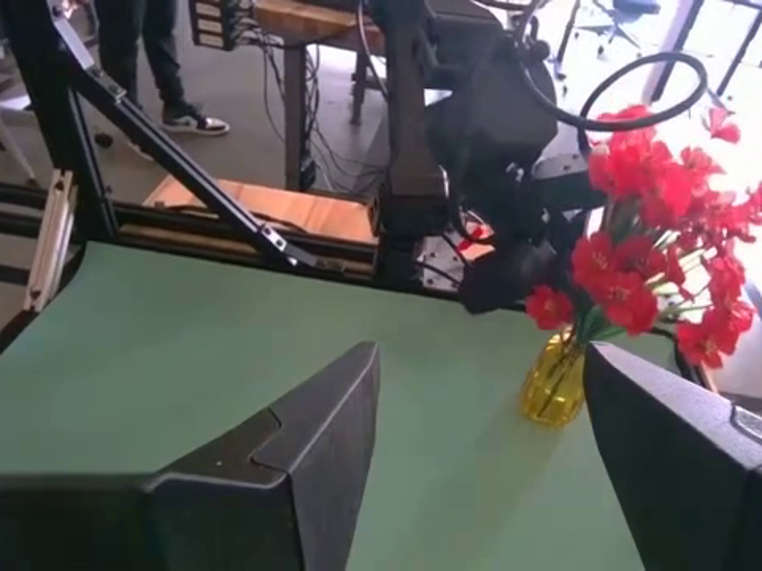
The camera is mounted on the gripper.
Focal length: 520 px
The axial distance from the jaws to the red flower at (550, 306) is 28.8 centimeters.
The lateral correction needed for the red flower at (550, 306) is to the right.
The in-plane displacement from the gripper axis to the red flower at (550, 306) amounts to 7.3 centimeters to the right and 11.1 centimeters down.
